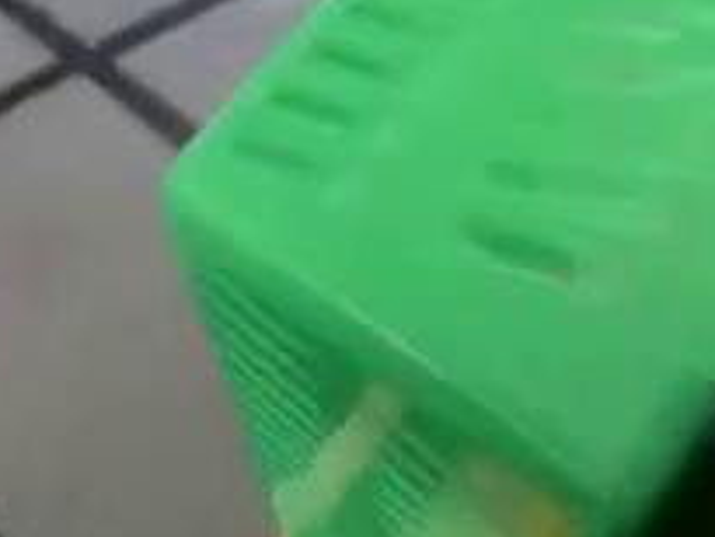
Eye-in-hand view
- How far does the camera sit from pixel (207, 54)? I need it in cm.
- I'd say 226.4 centimeters.
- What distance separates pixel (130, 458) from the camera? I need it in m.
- I'd estimate 1.570 meters.
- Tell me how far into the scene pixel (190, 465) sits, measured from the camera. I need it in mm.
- That's 1577 millimeters.
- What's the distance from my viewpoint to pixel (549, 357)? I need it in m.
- Around 0.093 meters.
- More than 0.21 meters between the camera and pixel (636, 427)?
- no
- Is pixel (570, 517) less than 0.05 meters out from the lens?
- no
